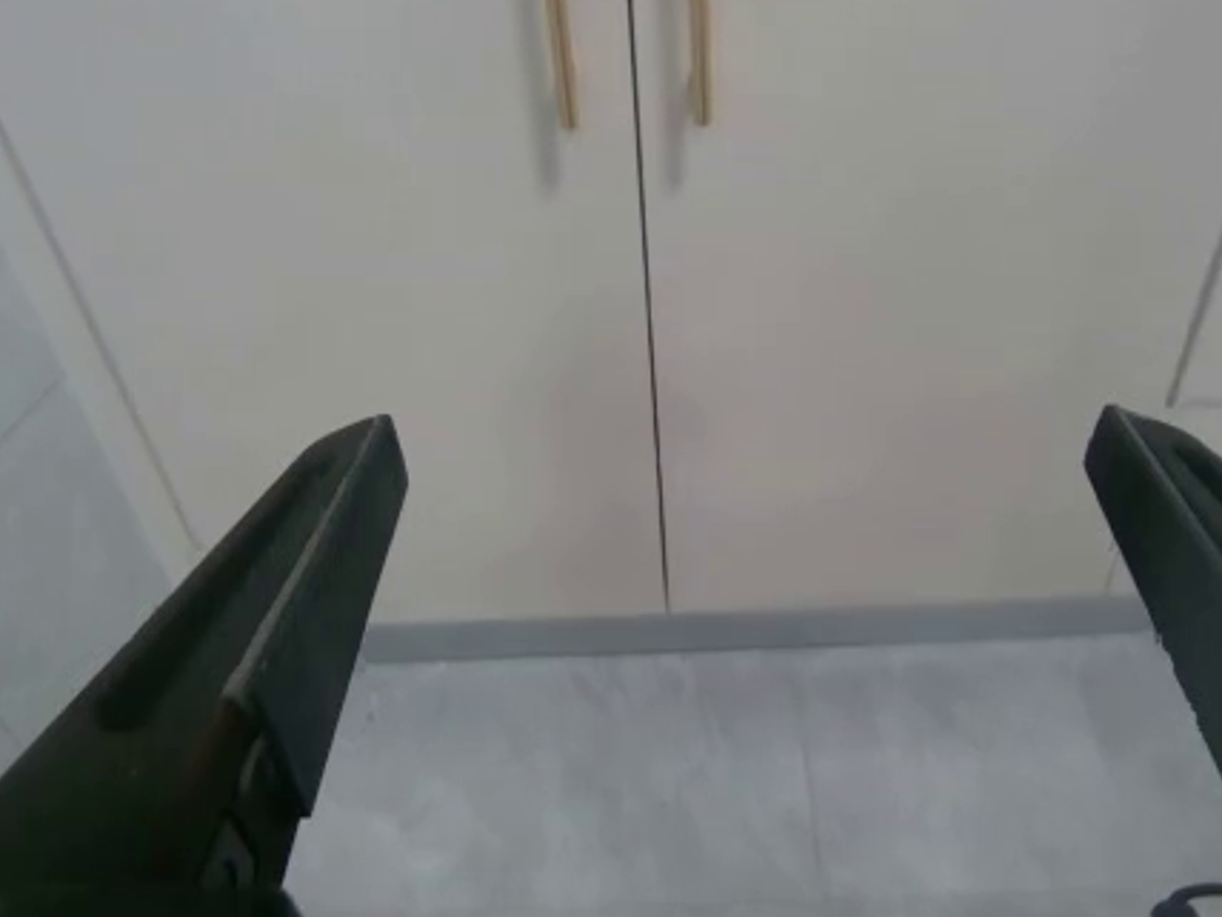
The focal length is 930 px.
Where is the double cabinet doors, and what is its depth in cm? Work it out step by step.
Position in the image: (917, 272)
Edge pixels: (78, 288), (1197, 288)
Size in pixels = 1197 − 78 = 1119 px
True size ≈ 81.0 cm
Depth = focal length × true size ÷ size in pixels = 930 × 81.0 ÷ 1119 = 67.3 cm
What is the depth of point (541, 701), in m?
0.950
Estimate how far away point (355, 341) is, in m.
0.683
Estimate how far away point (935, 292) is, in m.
0.678
